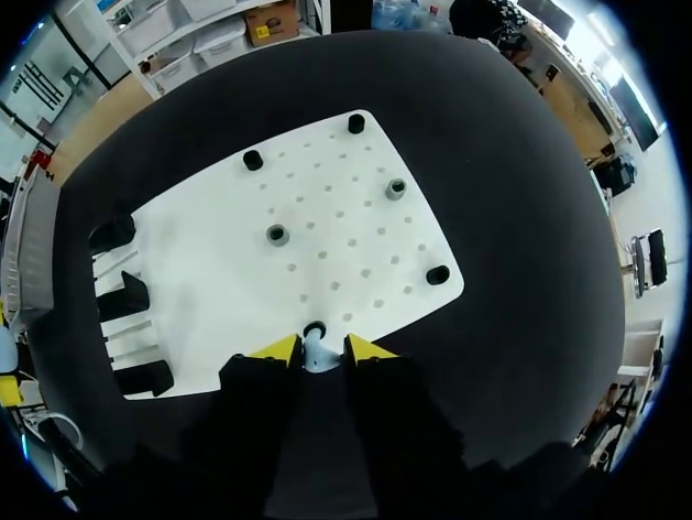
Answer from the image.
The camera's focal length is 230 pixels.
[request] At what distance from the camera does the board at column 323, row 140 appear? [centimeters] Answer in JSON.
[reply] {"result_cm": 15.4}
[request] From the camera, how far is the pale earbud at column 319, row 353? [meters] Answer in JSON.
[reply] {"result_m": 0.093}
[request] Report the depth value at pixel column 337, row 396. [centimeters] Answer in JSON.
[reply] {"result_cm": 13.0}
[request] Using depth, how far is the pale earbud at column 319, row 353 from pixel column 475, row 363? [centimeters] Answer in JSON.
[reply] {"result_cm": 12.0}
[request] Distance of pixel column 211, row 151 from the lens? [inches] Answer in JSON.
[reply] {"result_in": 6.2}
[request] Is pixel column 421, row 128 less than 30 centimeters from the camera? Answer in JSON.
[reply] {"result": true}
